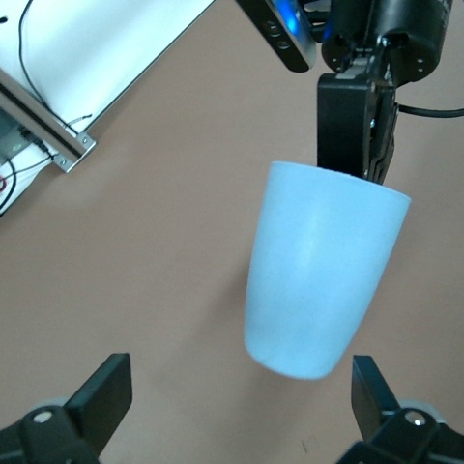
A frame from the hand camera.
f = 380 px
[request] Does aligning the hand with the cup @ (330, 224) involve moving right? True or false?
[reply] true
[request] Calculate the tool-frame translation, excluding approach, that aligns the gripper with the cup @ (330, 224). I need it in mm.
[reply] It's 50 millimetres to the right and 63 millimetres up.
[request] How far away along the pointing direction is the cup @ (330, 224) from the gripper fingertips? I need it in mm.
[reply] That'd be 71 millimetres.
